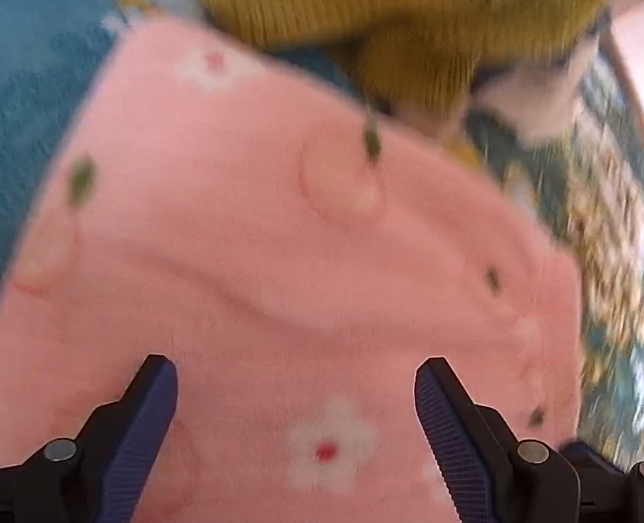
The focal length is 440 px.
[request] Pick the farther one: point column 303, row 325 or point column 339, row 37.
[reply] point column 339, row 37
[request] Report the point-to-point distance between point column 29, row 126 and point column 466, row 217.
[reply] 21.7 centimeters
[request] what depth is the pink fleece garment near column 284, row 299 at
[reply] 15.2 centimeters
